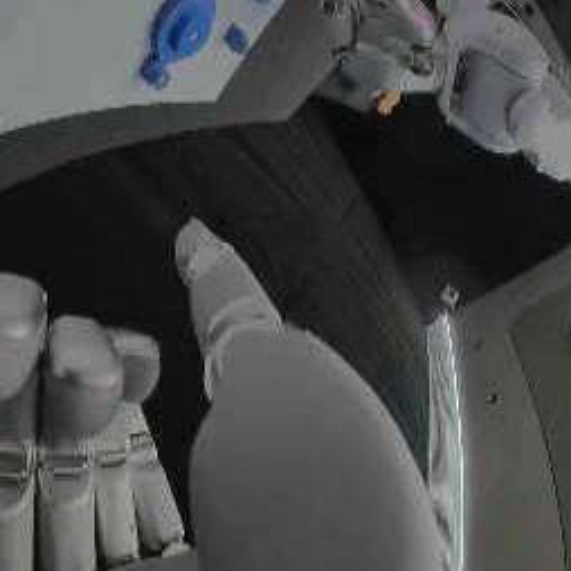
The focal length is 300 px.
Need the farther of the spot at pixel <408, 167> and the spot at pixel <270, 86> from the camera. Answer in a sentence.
The spot at pixel <408, 167> is the farther one.

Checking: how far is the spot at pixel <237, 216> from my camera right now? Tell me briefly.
Roughly 115.0 cm from the viewpoint.

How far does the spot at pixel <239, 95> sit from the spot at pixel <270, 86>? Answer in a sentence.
It comes to 9.3 cm.

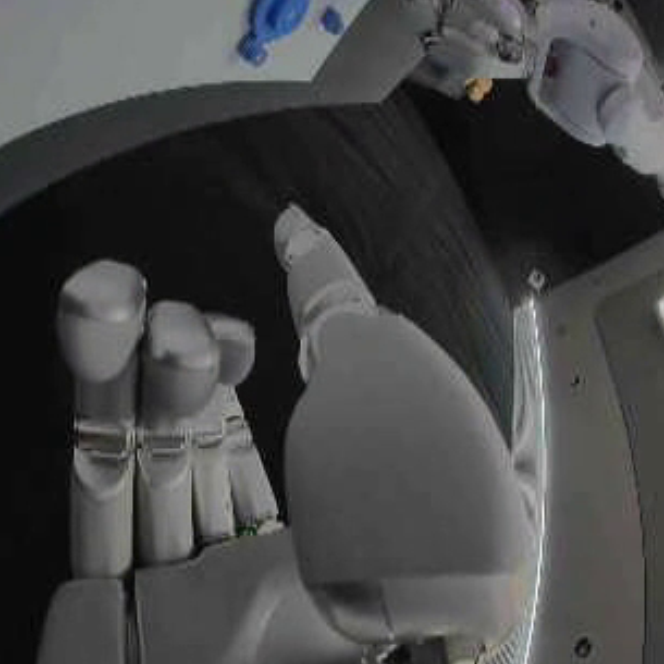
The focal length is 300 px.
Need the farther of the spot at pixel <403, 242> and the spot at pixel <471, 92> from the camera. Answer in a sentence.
The spot at pixel <471, 92> is the farther one.

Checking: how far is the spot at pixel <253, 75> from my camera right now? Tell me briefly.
Roughly 25.6 cm from the viewpoint.

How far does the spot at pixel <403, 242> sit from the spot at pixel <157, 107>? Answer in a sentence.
It comes to 134.7 cm.

